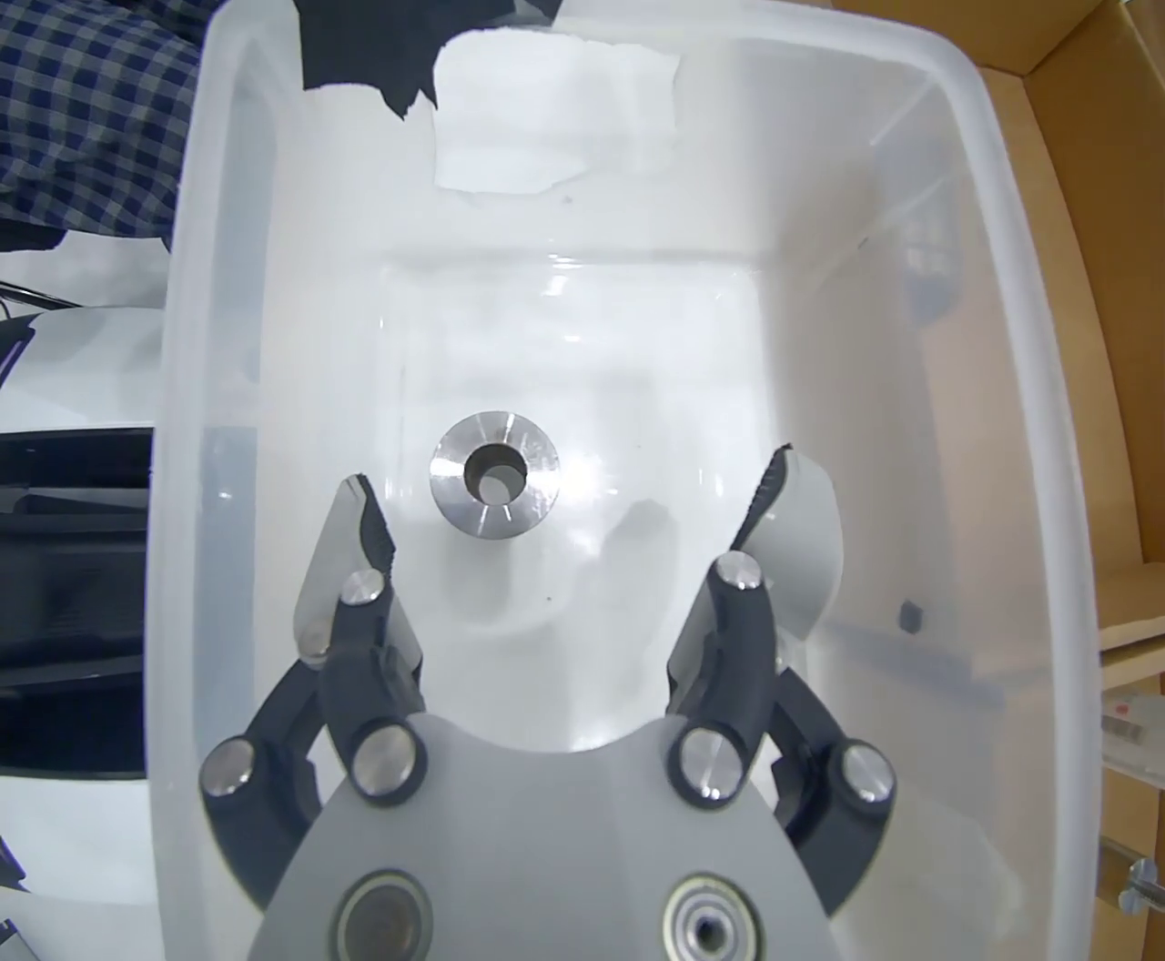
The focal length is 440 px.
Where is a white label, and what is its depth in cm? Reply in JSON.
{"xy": [546, 119], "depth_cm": 12.5}
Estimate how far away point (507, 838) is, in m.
0.050
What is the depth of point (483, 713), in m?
0.166
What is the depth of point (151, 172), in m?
0.286
